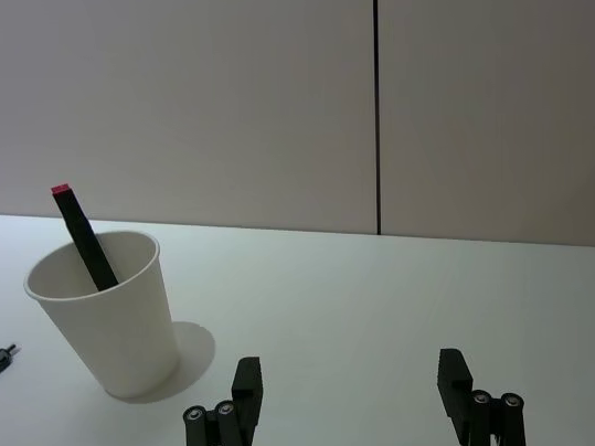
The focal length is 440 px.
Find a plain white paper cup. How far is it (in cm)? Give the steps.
Pixel: (116, 327)
Edges: (71, 344), (161, 272)
Span in pixels = √((161 - 71)² + (344 - 272)²) = 115 px
True span ≈ 7.8 cm
Depth = focal length · true span / span in pixels = 440 · 7.8 / 115 = 29.8 cm
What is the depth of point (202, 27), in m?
0.440
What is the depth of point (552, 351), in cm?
37.3
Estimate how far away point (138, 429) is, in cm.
32.7
